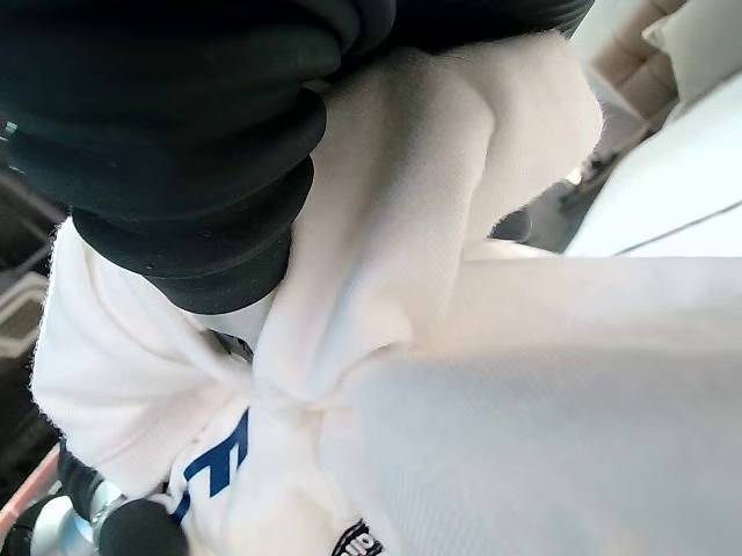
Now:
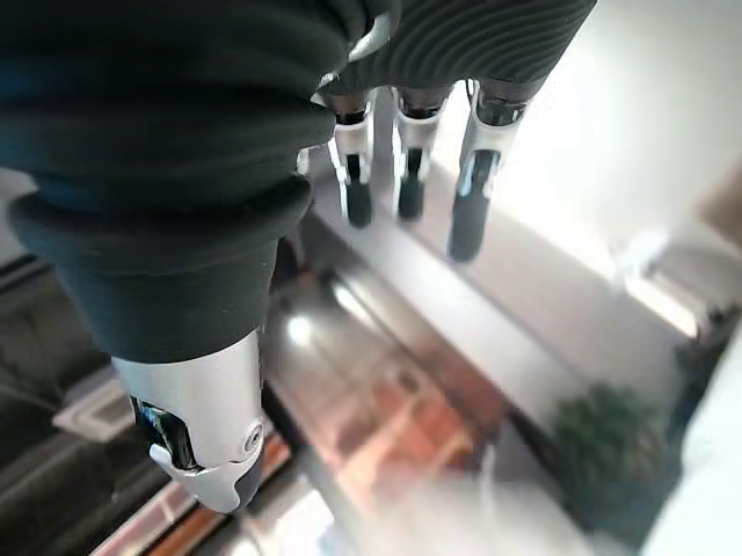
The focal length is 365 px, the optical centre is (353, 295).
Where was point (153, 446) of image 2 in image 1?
on the gripper
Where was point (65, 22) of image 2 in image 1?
on the gripper
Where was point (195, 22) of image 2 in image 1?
on the gripper
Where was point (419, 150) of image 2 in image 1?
moved
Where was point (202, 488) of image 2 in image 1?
moved
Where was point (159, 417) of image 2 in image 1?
on the gripper
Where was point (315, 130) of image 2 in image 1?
on the gripper
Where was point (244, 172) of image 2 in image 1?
on the gripper
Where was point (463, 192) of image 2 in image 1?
moved
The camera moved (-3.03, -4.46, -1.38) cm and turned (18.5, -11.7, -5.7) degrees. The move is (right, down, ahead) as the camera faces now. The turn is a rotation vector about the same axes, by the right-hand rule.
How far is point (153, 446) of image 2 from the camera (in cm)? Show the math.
Match in image 1: it moves with the camera, so can't triangulate
Estimated depth ≈ 7.3 cm
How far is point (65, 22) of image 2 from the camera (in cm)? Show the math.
Match in image 1: it moves with the camera, so can't triangulate
Estimated depth ≈ 3.6 cm
